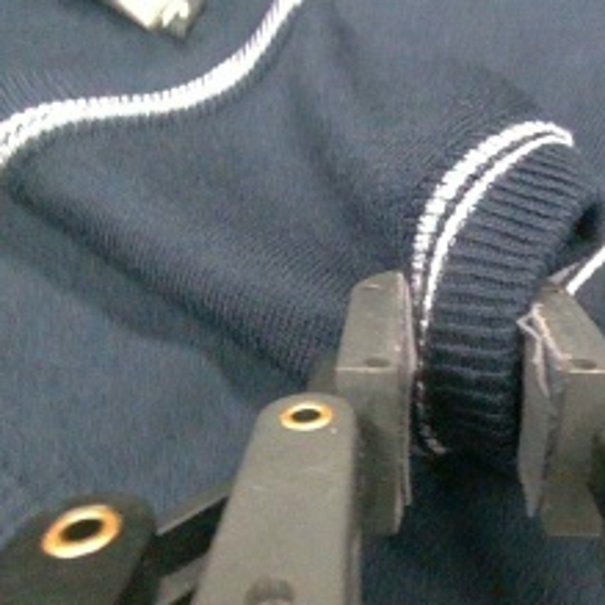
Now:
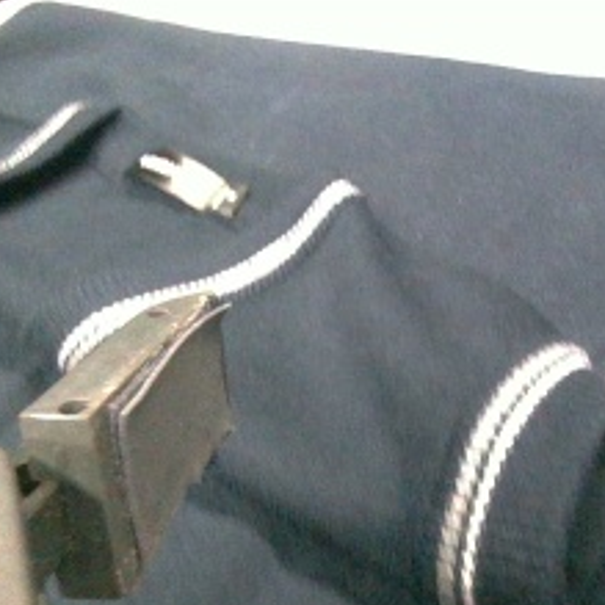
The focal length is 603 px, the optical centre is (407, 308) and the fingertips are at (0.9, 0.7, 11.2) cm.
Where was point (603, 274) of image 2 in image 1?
[598, 126]
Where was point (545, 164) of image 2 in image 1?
[545, 4]
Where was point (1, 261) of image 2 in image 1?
out of view
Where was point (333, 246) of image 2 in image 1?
[293, 54]
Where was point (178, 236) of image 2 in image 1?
[122, 52]
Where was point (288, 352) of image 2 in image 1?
[247, 169]
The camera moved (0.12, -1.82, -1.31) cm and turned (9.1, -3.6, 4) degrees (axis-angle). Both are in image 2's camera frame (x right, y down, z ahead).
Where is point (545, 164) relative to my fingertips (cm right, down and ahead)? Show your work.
In image 1: (545, 4)
Lens distortion: small
Without the rotation = (545, 4) rotated by (-9.1, 3.6, -4) degrees = (558, 103)
Disparity in y = 103 - 164 = -61 px
Pixels from centre = 103 - 308 = -205 px
Depth = (focal length * move down - pixels from centre * move ahead) / disparity = (603 * (-1.82) - (-205) * (-1.31)) / (-61) = (-1097.46 - 268.55) / (-61) = -1366.01 / (-61) = 22.4 cm
Right of the camera = (x - centre x) * depth / focal length = (545 - 407) * 22.4 / 603 = 5.1 cm
Down from the camera = (y - centre y) * depth / focal length = (164 - 308) * 22.4 / 603 = -5.3 cm
From the fingertips = (right, down, depth) - fingertips = (5.1, -5.3, 22.4) - (0.9, 0.7, 11.2) = (4.2, -6.0, 11.2) cm
Would the fingertips close on that exact spot? no
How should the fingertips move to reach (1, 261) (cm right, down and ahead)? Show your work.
In image 1: out of view, so can't triangulate
Depth: about 21.1 cm
Right of the camera: about -14.4 cm
Down from the camera: about -1.7 cm
From the fingertips = (right, down, depth) - fingertips = (-14.4, -1.7, 21.1) - (0.9, 0.7, 11.2) = (-15.3, -2.4, 9.9) cm
Would the fingertips close on that exact spot? no
